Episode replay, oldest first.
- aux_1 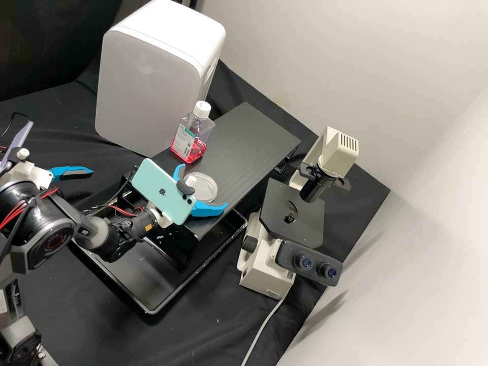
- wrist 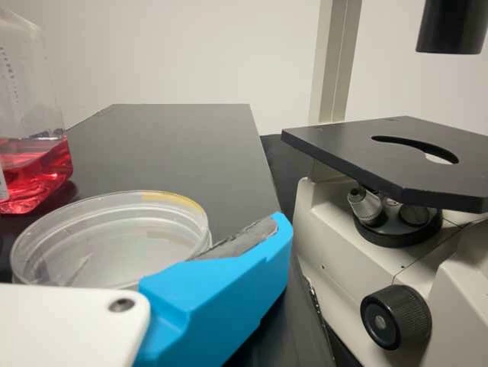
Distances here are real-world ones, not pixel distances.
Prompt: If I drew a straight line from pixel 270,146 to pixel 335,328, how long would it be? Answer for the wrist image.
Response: 641 mm

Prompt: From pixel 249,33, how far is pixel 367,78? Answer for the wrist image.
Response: 367 mm

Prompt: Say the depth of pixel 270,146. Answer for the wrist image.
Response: 928 mm

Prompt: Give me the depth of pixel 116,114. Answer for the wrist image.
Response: 516 mm

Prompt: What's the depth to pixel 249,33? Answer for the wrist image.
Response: 943 mm

